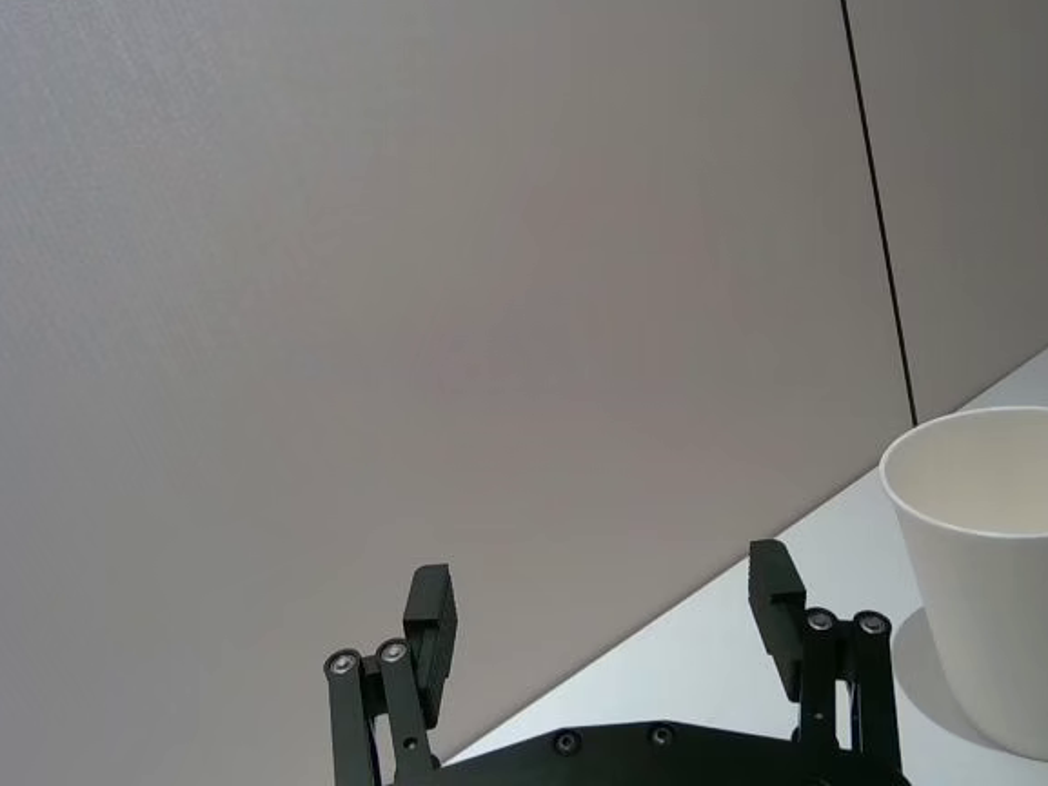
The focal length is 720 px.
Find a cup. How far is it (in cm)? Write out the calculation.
Pixel: (1025, 503)
Edge pixels: (1015, 407), (1015, 750)
Size in pixels = 750 - 407 = 343 px
Actual size ≈ 13.7 cm
Depth = focal length · actual size / size in pixels = 720 · 13.7 / 343 = 28.8 cm
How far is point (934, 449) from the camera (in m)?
0.309
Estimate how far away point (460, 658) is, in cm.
36.3
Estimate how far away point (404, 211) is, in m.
0.324
